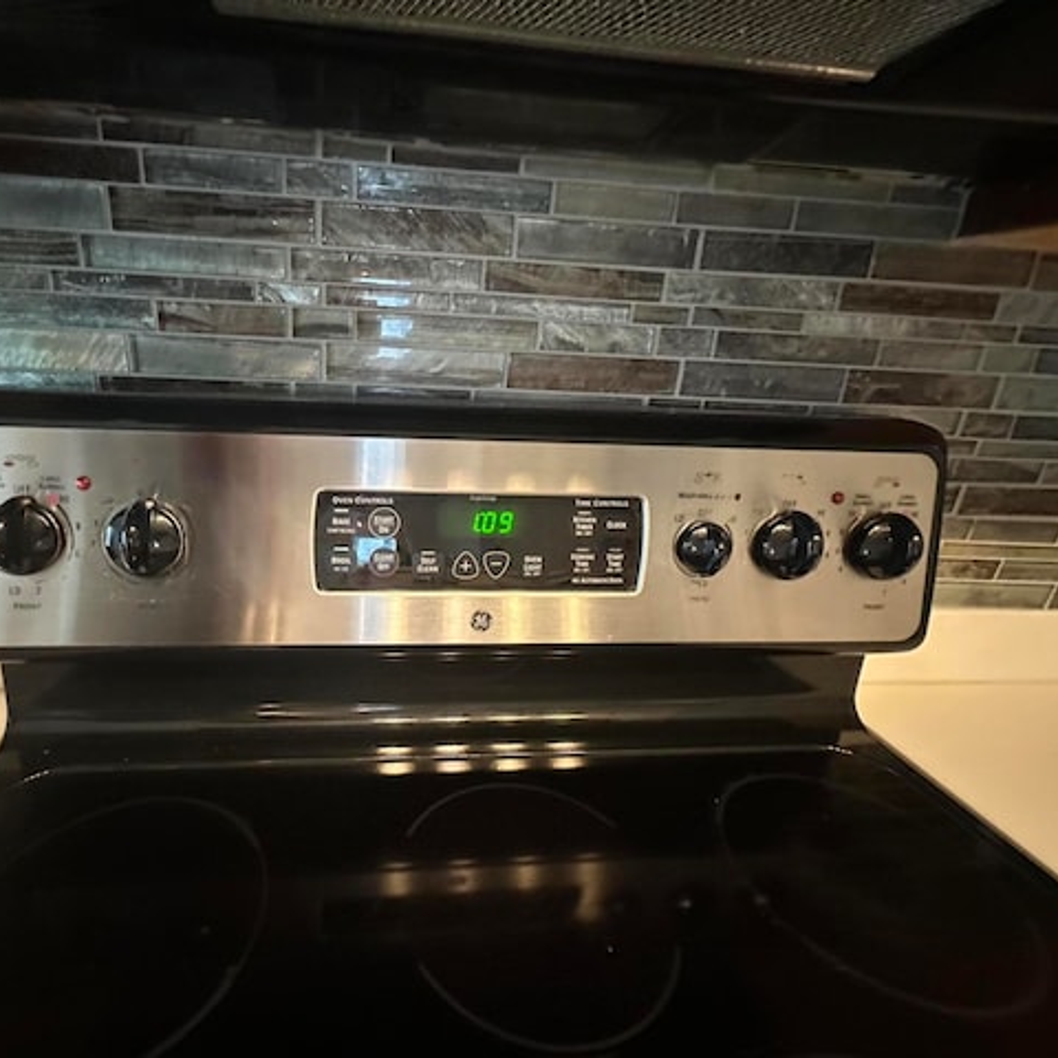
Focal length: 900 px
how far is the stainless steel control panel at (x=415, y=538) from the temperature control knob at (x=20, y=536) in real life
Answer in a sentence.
Going straight from the temperature control knob at (x=20, y=536) to the stainless steel control panel at (x=415, y=538) covers 27.1 centimeters.
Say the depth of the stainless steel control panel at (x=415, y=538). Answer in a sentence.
The stainless steel control panel at (x=415, y=538) has a depth from the camera of 65.3 centimeters.
